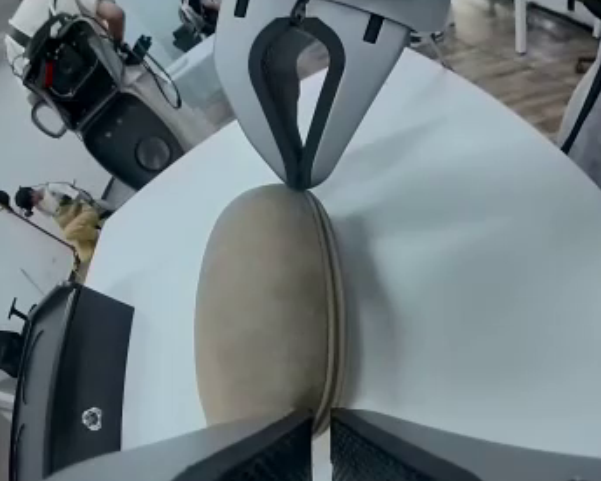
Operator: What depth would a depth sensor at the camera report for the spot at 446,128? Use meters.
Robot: 0.194 m
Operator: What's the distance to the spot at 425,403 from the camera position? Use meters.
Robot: 0.105 m
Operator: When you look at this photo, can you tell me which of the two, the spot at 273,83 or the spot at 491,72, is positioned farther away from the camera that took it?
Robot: the spot at 491,72
